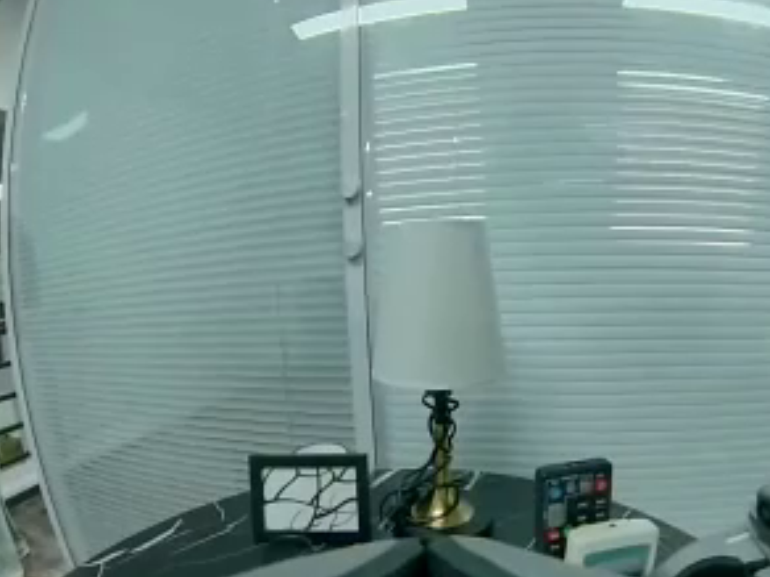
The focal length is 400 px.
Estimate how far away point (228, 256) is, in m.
0.685
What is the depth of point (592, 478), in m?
0.230
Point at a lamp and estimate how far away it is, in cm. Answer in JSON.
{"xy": [436, 304], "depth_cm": 39.2}
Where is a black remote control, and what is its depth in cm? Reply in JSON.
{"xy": [576, 491], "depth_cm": 23.0}
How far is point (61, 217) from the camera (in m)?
0.751
